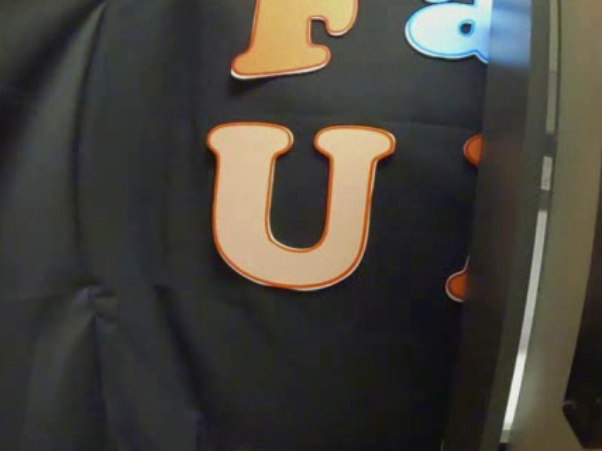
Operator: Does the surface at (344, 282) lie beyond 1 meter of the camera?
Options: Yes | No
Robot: No
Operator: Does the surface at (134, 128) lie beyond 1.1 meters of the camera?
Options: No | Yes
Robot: No
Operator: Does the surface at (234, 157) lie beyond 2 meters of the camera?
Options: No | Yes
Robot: No
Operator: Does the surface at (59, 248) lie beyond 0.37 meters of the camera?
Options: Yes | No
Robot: Yes
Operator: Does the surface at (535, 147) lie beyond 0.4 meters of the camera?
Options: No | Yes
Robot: No
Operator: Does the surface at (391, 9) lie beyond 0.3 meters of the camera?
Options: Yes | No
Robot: Yes
